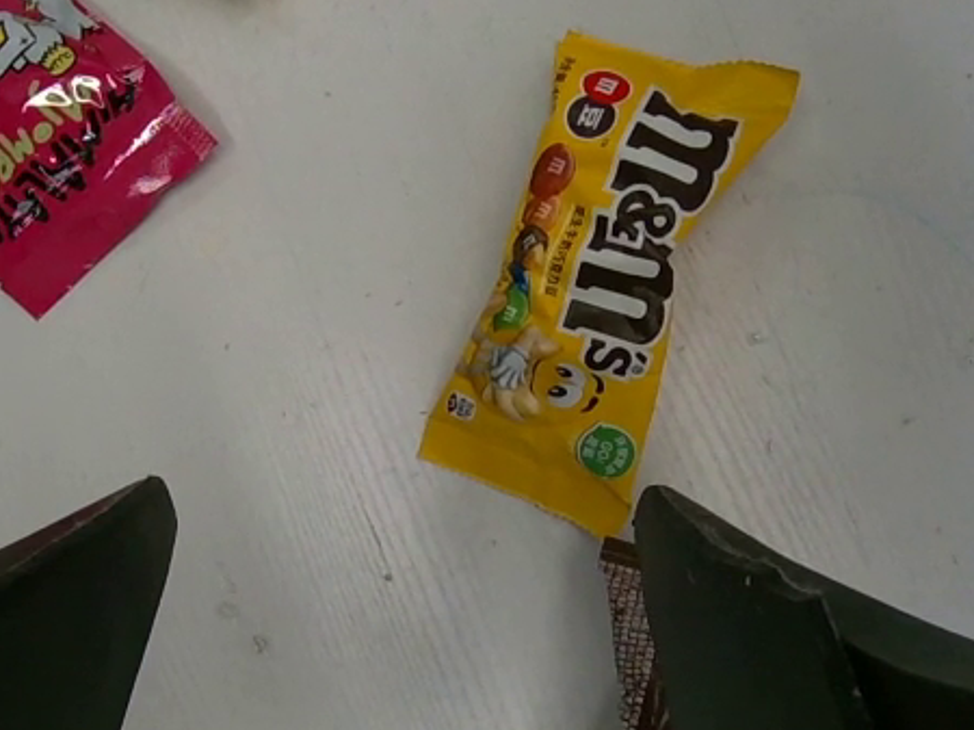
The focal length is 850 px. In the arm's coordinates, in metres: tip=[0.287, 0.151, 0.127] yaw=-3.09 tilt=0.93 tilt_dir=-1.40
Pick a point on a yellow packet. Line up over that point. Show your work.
Yellow packet: pixel (546, 410)
Spot straight below the gripper: (472, 478)
Error right in the image ≈ 0.023 m
Error up in the image ≈ 0.020 m
Image right, in the arm's axes = (cos(yaw), sin(yaw)) = (cos(-3.09), sin(-3.09)) = (-0.999, -0.052)
Image up, in the arm's axes = (-sin(yaw), cos(yaw)) = (0.052, -0.999)
Move = error right × image right + error up × image up = 0.023 × (-0.999, -0.052) + 0.020 × (0.052, -0.999) = (-0.022, -0.021) m
Goal = tip + move = (0.287, 0.151) + (-0.022, -0.021) = (0.265, 0.130) m
Length of the move = √((-0.022)² + (-0.021)²) = 0.030 m
Lined up before the move (within 0.02 m)? 0.030 ≥ 0.02, so no
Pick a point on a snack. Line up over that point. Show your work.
Snack: pixel (63, 133)
Spot straight below the gripper: (472, 478)
Error right in the image ≈ -0.131 m
Error up in the image ≈ 0.107 m
Image right, in the arm's axes = (cos(yaw), sin(yaw)) = (cos(-3.09), sin(-3.09)) = (-0.999, -0.052)
Image up, in the arm's axes = (-sin(yaw), cos(yaw)) = (0.052, -0.999)
Move = error right × image right + error up × image up = -0.131 × (-0.999, -0.052) + 0.107 × (0.052, -0.999) = (0.136, -0.100) m
Goal = tip + move = (0.287, 0.151) + (0.136, -0.100) = (0.423, 0.051) m
Length of the move = √(0.136² + (-0.100)²) = 0.169 m
Lined up before the move (within 0.02 m)? 0.169 ≥ 0.02, so no
